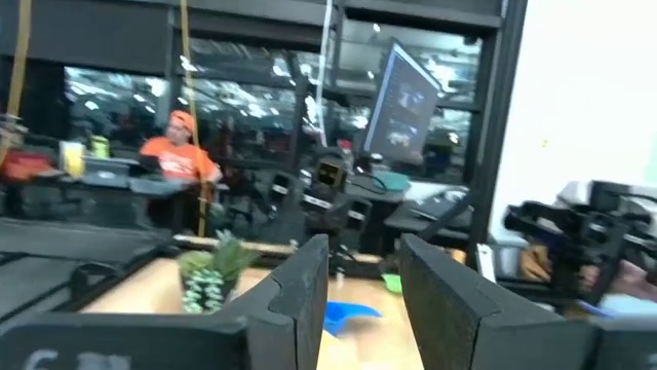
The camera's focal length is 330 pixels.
### Tell me the distance from the viewpoint to pixel x=475, y=250.
about 2.5 feet

### Does pixel x=1, y=154 fall at a range of less than 4 feet from the camera? Return a boolean.
false

### Estimate the distance between the camera and pixel x=323, y=15.
about 10.9 feet

